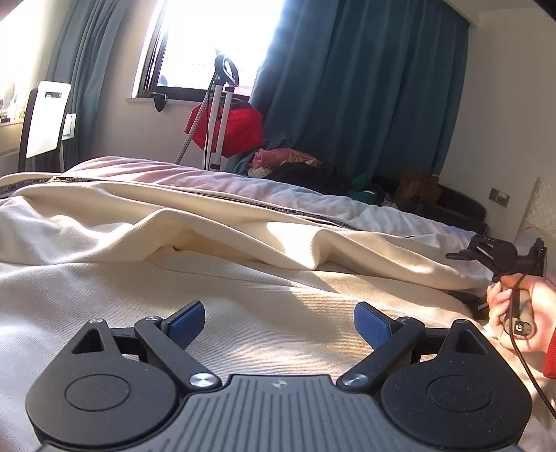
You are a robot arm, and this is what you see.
Farther one, the bed at pixel (243, 181) or the red bag at pixel (236, 129)?
Options: the bed | the red bag
the red bag
Farther one, the point at (448, 81) or the cream garment at pixel (215, 236)?
Options: the cream garment at pixel (215, 236) | the point at (448, 81)
the point at (448, 81)
Farther one, the point at (320, 38) or the point at (476, 251)?
Options: the point at (476, 251) | the point at (320, 38)
the point at (320, 38)
